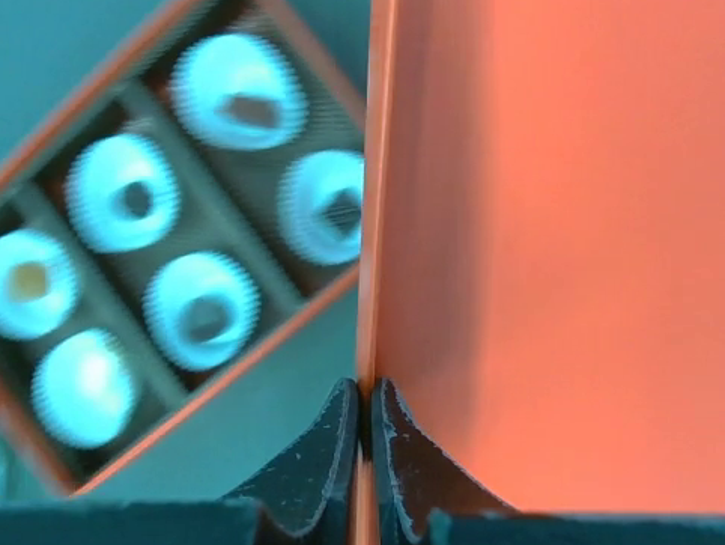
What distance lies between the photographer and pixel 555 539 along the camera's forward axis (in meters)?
0.03

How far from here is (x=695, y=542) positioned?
0.03 metres

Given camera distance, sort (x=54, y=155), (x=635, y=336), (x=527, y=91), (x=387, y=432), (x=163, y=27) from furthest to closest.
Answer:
(x=54, y=155) → (x=163, y=27) → (x=635, y=336) → (x=527, y=91) → (x=387, y=432)

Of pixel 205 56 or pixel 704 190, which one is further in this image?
pixel 205 56

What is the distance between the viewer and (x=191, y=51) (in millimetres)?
397

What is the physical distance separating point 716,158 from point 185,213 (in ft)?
1.10

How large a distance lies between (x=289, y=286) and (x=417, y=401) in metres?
0.23

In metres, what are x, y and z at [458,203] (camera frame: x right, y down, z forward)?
(0.025, -0.018, 0.155)

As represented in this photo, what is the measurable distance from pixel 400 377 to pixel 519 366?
39mm

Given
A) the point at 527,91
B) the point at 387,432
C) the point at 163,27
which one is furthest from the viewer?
the point at 163,27

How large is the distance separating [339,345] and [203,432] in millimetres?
125

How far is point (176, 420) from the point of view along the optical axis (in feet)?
1.26

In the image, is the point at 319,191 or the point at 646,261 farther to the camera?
the point at 319,191

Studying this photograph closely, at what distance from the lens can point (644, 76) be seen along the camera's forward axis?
160 mm

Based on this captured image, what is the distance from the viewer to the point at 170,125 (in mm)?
398

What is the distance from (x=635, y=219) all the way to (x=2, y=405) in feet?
1.39

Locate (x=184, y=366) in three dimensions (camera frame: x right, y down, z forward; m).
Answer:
(-0.123, 0.065, 0.406)

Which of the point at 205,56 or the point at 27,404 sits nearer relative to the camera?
the point at 205,56

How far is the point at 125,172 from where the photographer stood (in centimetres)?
41.6

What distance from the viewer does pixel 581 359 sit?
0.575 ft

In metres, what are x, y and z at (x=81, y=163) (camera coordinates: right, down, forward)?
(-0.192, -0.074, 0.413)

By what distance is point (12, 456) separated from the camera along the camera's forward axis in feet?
1.55

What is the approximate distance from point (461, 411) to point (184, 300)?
288mm
